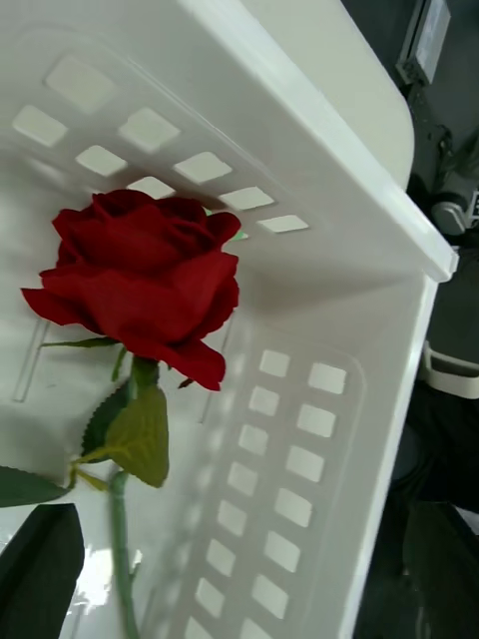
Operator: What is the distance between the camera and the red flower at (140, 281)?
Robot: 138 mm
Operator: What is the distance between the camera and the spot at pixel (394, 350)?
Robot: 210 mm
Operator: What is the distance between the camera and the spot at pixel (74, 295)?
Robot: 154 mm
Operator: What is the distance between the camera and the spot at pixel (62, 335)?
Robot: 186 mm
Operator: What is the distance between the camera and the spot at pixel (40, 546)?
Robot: 82 mm
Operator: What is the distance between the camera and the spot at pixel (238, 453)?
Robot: 261 mm
